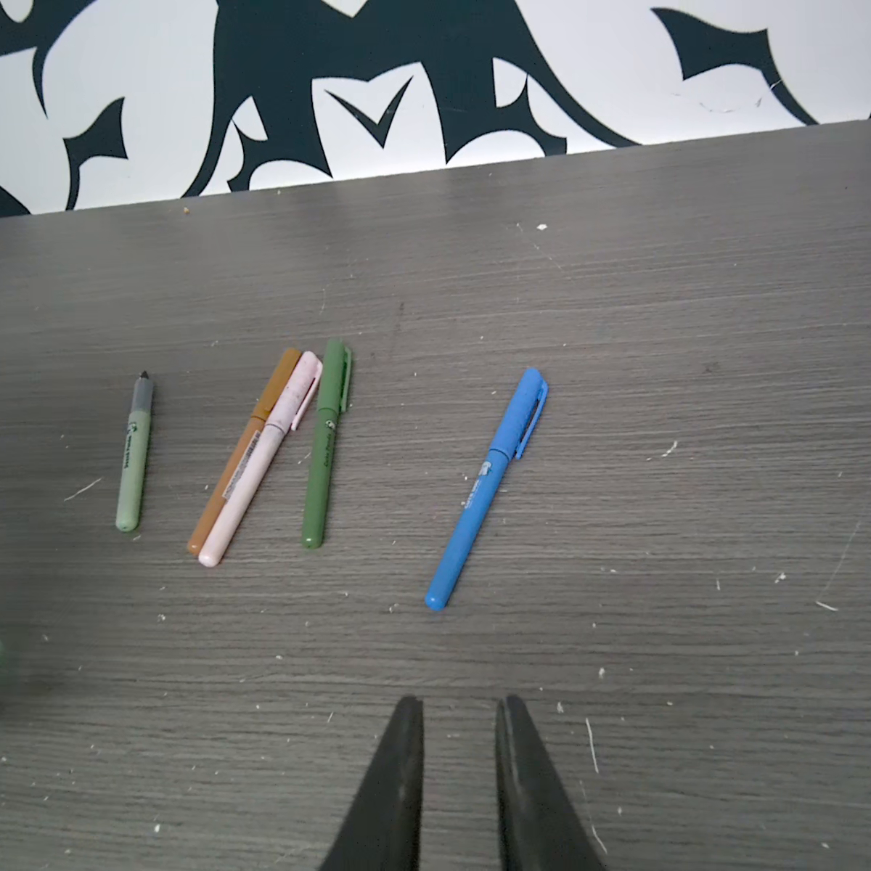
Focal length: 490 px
Printed on a clear overhead transparency and flipped over, which side of the orange-brown pen at pixel column 292, row 355 would the pale green pen at pixel column 138, row 424 show up on, left or right?
Answer: right
If this photo were flipped vertically, which side of the pale green pen at pixel column 138, row 424 would the dark green pen at pixel column 331, row 403 appear on, left or right?
Answer: right
From the camera's point of view, which way should the gripper move to reach the dark green pen at pixel column 331, row 403, left or right?
Answer: left
